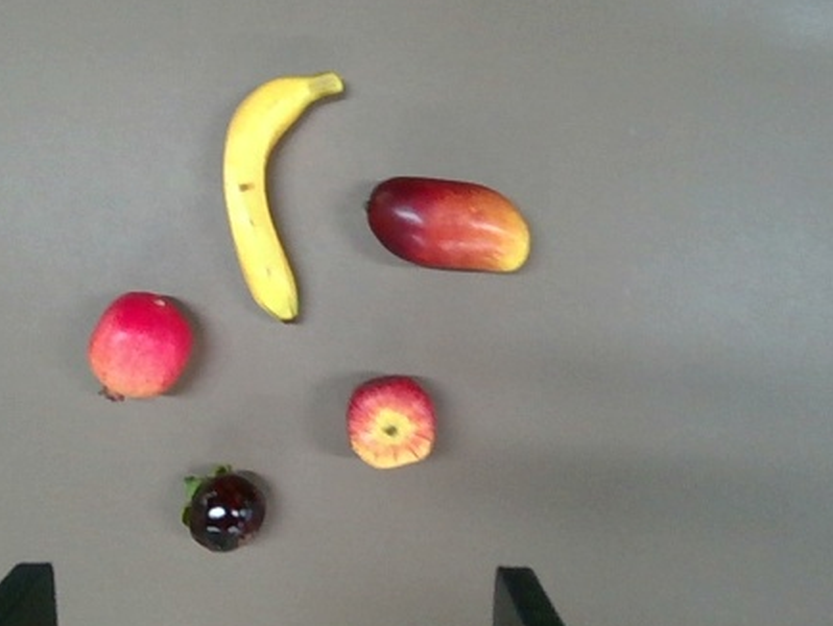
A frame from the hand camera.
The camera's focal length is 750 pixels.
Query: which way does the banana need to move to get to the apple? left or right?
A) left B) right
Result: B) right
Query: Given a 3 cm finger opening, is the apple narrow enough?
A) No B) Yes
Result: A) No
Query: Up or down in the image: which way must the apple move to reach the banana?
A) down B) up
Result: B) up
